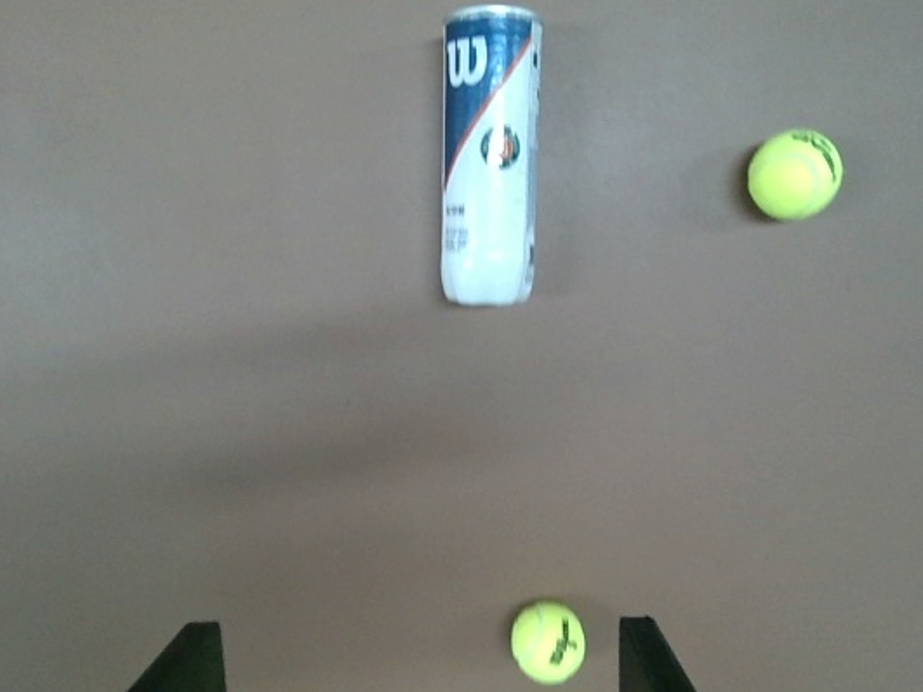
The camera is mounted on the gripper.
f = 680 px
Does moving the ball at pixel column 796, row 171 to the image centre require decreasing its x-coordinate?
A: no
B: yes
B
With col = 1 - int(2 * x / width), which index would the ball get, column 0 or column 1?
A: column 0
B: column 1
A
